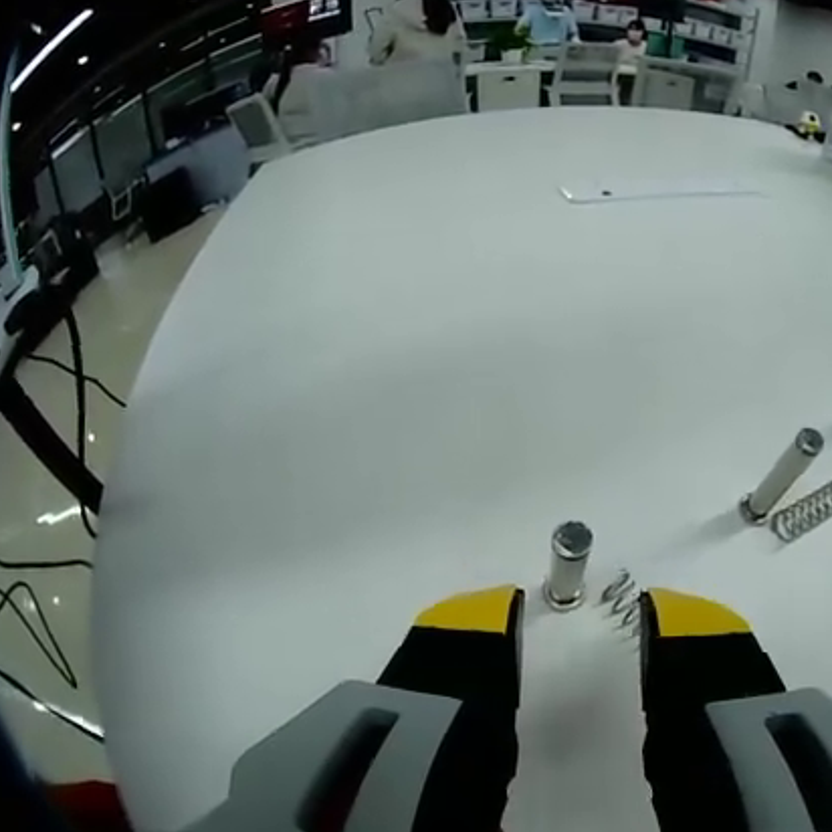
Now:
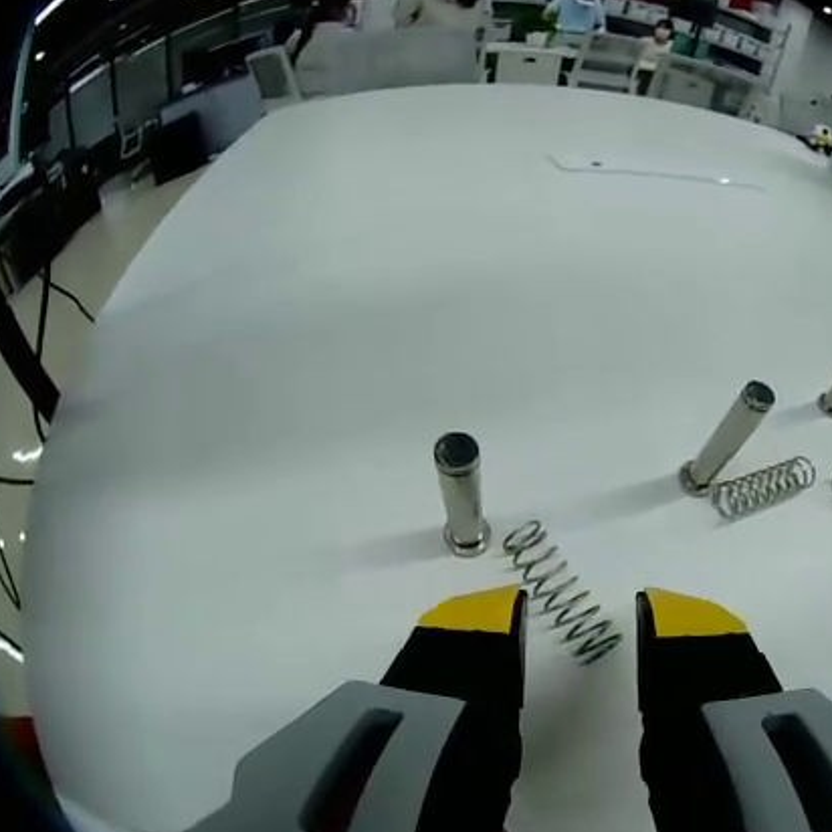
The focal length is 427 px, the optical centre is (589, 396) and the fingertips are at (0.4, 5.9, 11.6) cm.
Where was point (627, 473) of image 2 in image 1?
[690, 510]
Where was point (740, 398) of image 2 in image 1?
[793, 445]
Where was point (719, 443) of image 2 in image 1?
[776, 480]
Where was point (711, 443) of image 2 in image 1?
[768, 480]
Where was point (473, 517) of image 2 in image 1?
[576, 582]
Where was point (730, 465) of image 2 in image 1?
[785, 496]
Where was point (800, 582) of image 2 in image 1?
out of view
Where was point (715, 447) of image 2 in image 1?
[772, 483]
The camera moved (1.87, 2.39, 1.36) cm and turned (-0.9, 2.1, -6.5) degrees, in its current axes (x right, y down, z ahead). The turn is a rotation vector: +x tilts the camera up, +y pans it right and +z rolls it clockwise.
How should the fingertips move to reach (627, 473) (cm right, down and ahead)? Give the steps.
Same point in image 1: (690, 510)
Lens distortion: too large to triangulate
Depth ≈ 17.7 cm
Right of the camera = (x - centre x) · depth / focal length = (627 - 589) · 17.7 / 427 = 1.6 cm
Down from the camera = (y - centre y) · depth / focal length = (473 - 396) · 17.7 / 427 = 3.2 cm
From the fingertips = (right, down, depth) - fingertips = (1.6, 3.2, 17.7) - (0.4, 5.9, 11.6) = (1.2, -2.7, 6.1) cm
Between the fingers? no
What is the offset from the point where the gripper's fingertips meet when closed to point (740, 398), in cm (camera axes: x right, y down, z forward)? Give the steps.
Same point in image 1: (793, 445)
Lens distortion: too large to triangulate
Depth ≈ 13.9 cm
Right of the camera ≈ 5.1 cm
Down from the camera ≈ 0.1 cm
From the fingertips = (right, down, depth) - fingertips = (5.1, 0.1, 13.9) - (0.4, 5.9, 11.6) = (4.7, -5.8, 2.3) cm
Between the fingers? no
